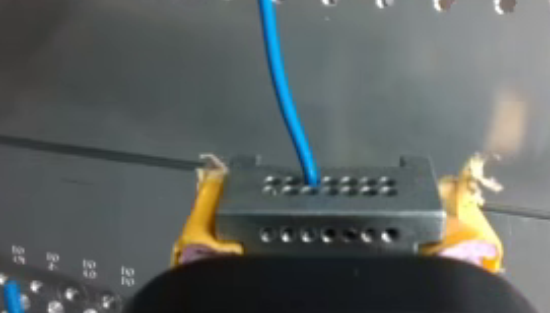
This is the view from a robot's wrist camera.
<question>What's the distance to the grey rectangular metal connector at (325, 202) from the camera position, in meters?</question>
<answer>0.116 meters</answer>
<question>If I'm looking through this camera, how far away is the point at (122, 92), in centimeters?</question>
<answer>26.0 centimeters</answer>
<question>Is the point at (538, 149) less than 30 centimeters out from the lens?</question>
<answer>yes</answer>
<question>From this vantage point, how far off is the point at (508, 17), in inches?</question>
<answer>7.7 inches</answer>
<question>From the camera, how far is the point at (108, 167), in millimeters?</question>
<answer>271 millimeters</answer>
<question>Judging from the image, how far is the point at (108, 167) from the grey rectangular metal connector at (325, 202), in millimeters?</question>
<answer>176 millimeters</answer>
